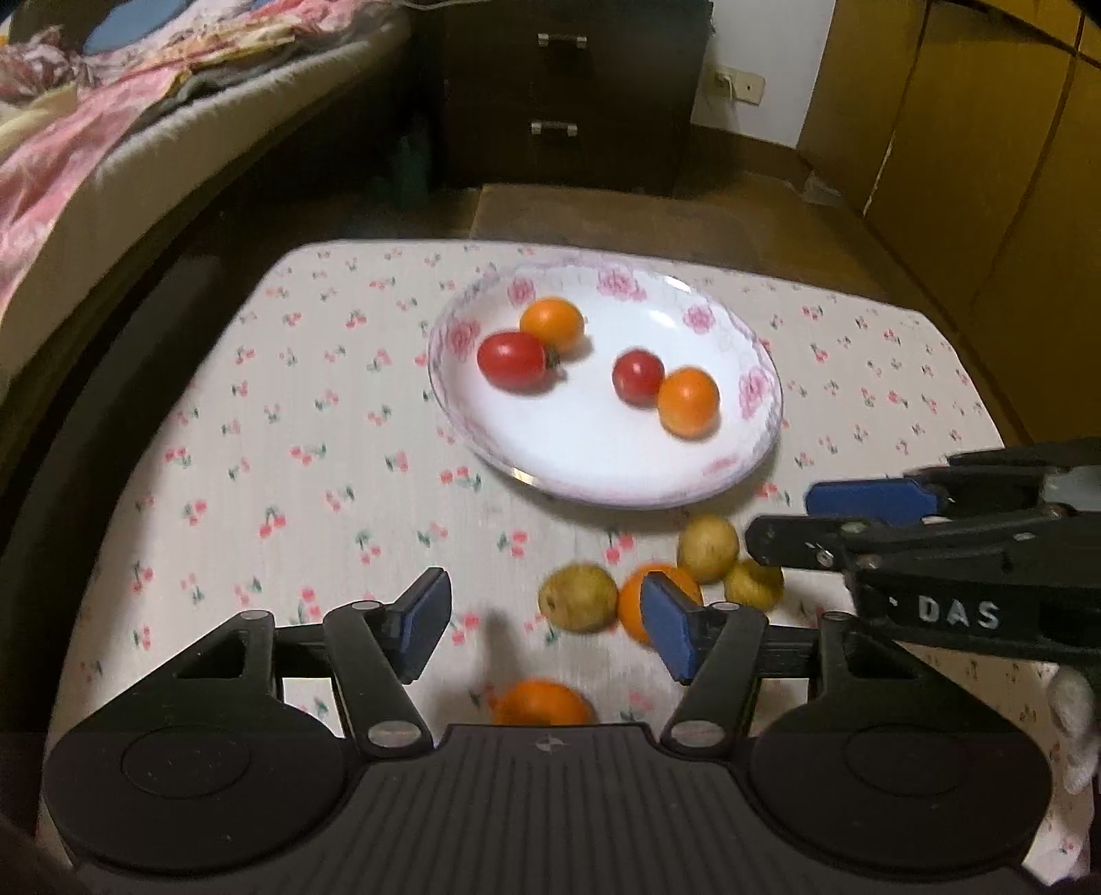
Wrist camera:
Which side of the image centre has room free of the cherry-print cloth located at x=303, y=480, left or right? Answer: Right
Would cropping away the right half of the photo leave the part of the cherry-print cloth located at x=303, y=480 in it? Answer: Yes
